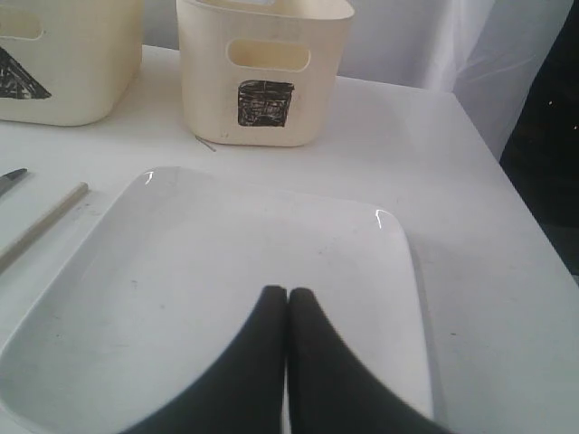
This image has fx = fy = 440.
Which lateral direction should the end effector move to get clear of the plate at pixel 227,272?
right
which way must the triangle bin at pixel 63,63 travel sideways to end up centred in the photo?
right
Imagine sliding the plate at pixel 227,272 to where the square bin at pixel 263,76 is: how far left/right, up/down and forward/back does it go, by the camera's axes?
right: 0.9 inches, up: 6.9 inches and forward: 3.9 inches
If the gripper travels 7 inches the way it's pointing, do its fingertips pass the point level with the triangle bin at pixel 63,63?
no
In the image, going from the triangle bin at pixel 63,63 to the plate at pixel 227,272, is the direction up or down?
down
